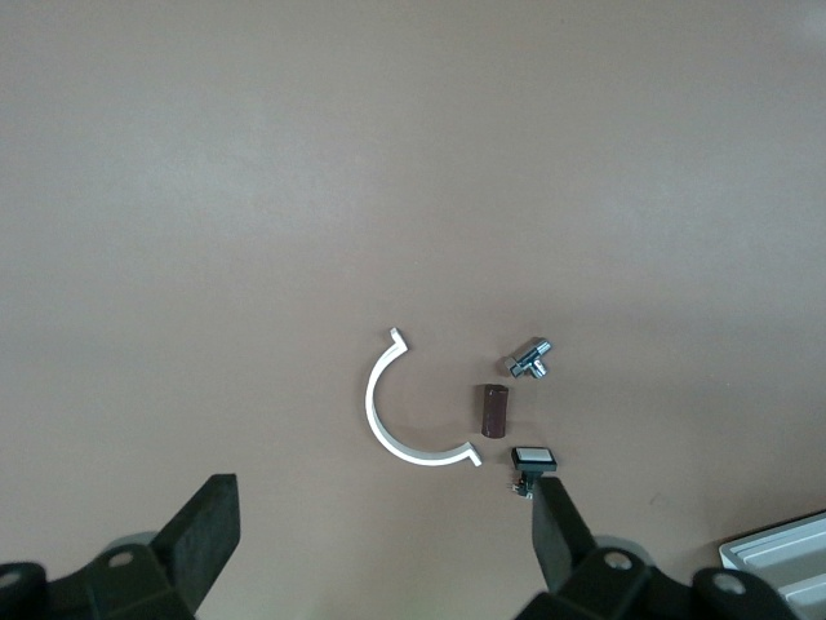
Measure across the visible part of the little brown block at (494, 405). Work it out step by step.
Real span ≈ 6.4 cm
Endpoints: (492, 437), (496, 386)
Span in pixels = √((496 − 492)² + (437 − 386)²) = 51 px
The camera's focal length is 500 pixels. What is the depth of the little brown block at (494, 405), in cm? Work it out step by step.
Distance = focal length × real span / span in pixels = 500 × 6.4 / 51 = 62.7 cm
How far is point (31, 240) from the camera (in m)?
0.585
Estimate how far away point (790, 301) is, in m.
0.620
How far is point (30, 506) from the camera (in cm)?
63.7
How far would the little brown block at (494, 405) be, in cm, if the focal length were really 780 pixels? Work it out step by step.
Distance = focal length × real span / span in pixels = 780 × 6.4 / 51 = 97.9 cm
